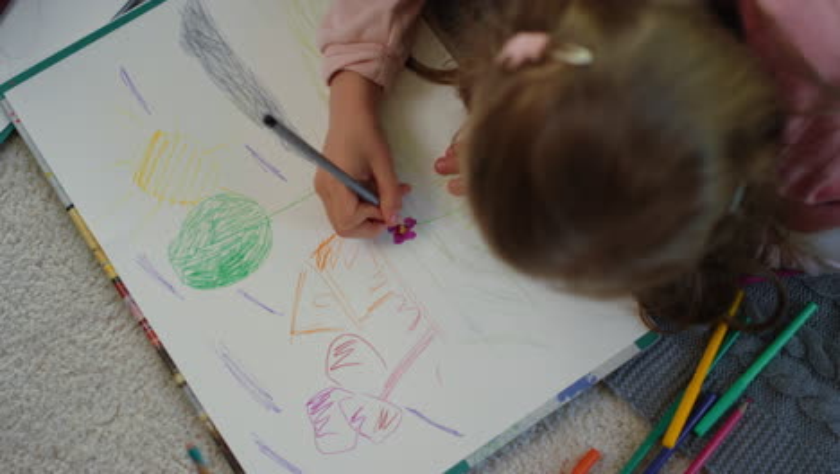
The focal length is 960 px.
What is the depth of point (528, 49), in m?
0.57
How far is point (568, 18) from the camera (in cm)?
58.3
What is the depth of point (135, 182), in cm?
78.9
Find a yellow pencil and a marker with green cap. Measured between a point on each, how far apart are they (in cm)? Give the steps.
Yellow pencil: at (699, 379), depth: about 76.2 cm
Marker with green cap: at (752, 372), depth: about 76.7 cm
Gap across the image: about 4.5 cm
Depth gap = 76.7 - 76.2 = 0.5 cm
Straight-line distance = sqrt(gap across the image^2 + depth gap^2) = sqrt(4.5^2 + 0.5^2) = 4.5 cm
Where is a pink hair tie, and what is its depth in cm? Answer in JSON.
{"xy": [537, 51], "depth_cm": 56.9}
